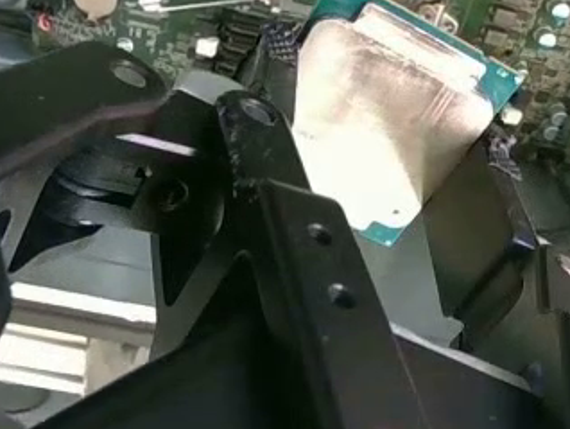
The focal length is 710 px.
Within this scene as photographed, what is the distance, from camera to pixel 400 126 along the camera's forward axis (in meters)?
0.144

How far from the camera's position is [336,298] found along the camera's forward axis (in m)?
0.080

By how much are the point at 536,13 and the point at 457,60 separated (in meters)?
0.203

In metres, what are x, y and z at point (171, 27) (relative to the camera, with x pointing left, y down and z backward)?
(0.053, -0.088, -0.332)

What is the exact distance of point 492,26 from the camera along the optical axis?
0.316 metres

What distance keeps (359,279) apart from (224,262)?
0.065ft

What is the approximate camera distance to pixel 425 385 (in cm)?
8.3

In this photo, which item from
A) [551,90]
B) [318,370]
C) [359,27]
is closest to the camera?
[318,370]

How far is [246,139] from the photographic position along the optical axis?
4.12 inches

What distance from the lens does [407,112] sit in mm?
142

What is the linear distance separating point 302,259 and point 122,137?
0.035m

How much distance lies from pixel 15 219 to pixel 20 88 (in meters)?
0.016

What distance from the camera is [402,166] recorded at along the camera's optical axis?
5.92 inches

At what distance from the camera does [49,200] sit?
0.332 feet

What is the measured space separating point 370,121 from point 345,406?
3.43 inches

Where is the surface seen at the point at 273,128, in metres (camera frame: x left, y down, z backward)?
(0.002, -0.013, -0.110)

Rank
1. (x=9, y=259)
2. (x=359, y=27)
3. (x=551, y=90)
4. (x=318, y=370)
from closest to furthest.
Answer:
(x=318, y=370) < (x=9, y=259) < (x=359, y=27) < (x=551, y=90)

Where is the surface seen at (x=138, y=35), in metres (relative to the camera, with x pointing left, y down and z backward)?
(0.069, -0.085, -0.335)

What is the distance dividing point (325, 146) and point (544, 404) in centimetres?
7.5

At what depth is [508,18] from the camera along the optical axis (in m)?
0.310

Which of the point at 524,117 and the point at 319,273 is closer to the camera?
the point at 319,273

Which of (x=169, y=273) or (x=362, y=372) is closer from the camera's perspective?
(x=362, y=372)
